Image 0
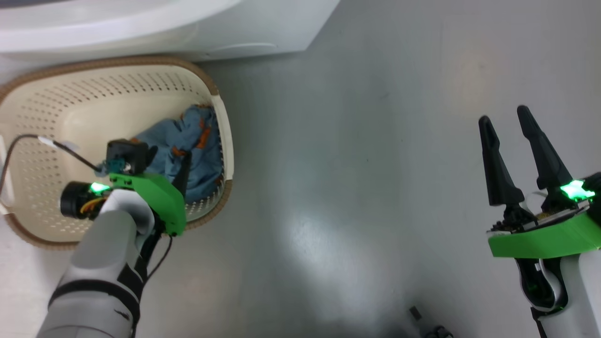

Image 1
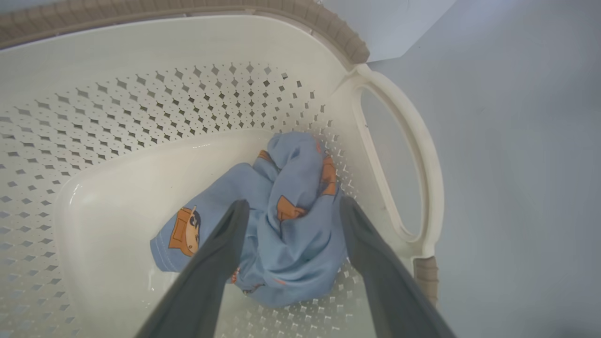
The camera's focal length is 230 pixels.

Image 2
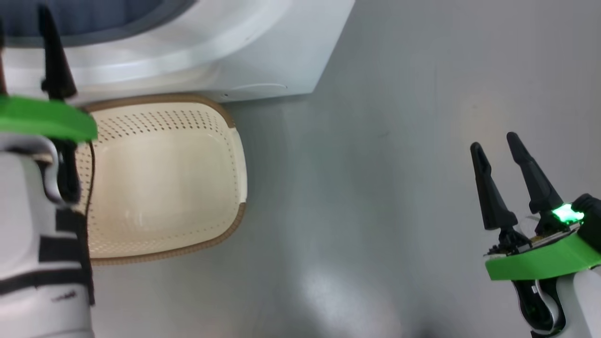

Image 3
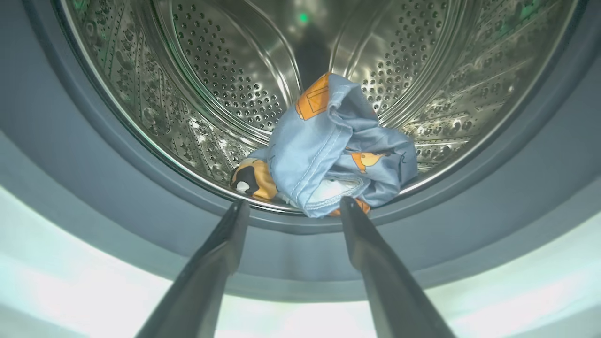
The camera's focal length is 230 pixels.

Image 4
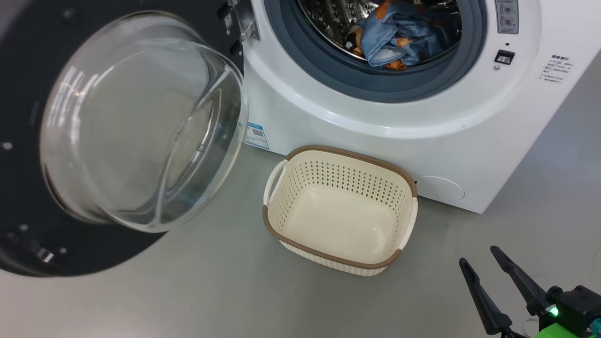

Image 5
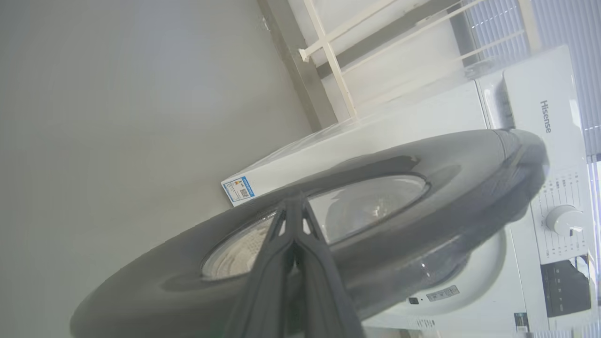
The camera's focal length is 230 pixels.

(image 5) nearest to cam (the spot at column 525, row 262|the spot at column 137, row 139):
the spot at column 525, row 262
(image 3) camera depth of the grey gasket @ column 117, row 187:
123 millimetres
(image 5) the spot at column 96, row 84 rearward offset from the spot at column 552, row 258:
118 millimetres
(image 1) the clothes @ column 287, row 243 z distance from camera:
123 millimetres
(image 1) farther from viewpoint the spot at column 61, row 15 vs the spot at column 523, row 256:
the spot at column 523, row 256
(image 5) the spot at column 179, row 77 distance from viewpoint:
681 millimetres
